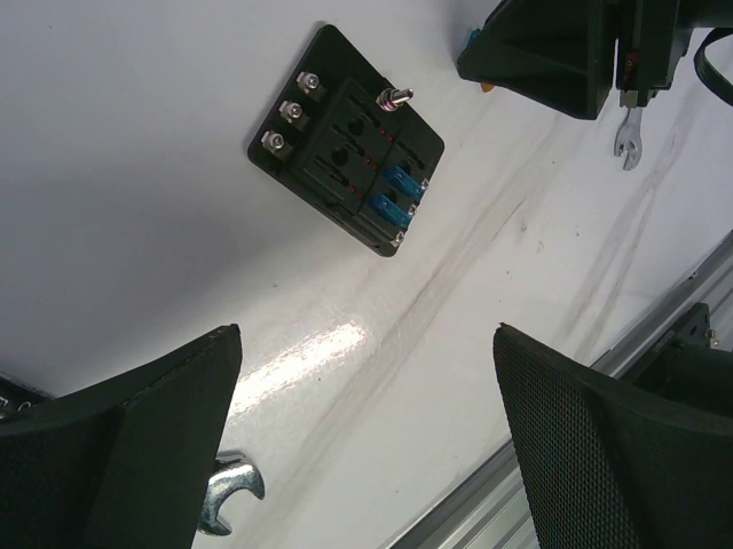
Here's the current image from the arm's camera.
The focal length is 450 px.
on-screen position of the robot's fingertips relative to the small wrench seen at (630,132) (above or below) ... below
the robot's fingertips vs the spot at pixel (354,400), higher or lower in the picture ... higher
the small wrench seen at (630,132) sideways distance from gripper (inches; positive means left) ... -8.5
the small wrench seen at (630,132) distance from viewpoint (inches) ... 13.9
